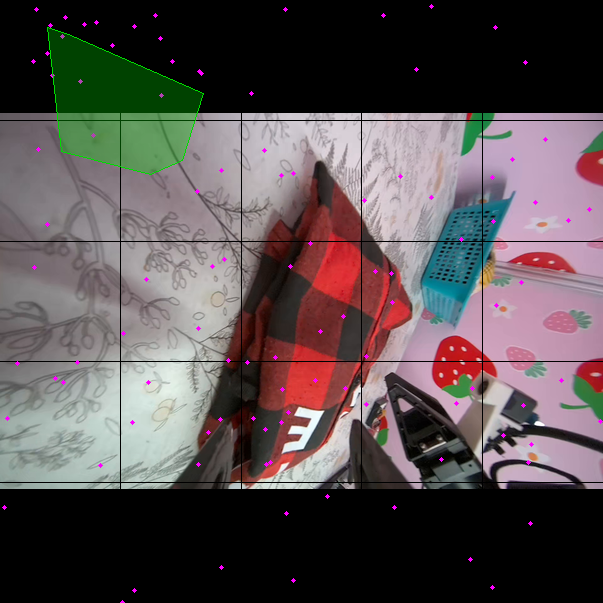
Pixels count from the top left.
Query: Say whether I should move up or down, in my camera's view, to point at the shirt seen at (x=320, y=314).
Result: up
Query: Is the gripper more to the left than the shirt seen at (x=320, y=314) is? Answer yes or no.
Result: yes
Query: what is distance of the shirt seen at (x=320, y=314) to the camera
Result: 141 millimetres
